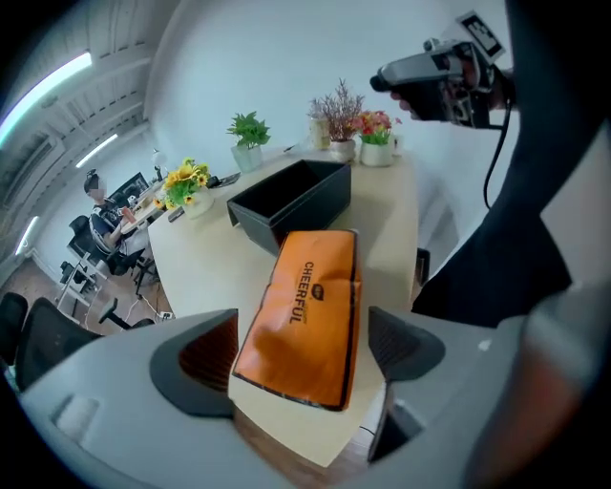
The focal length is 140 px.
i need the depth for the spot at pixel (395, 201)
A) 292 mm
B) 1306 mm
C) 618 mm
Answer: A
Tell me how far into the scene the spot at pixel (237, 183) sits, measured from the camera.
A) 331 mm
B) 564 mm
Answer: B
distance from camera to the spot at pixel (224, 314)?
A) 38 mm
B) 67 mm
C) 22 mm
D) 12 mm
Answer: B
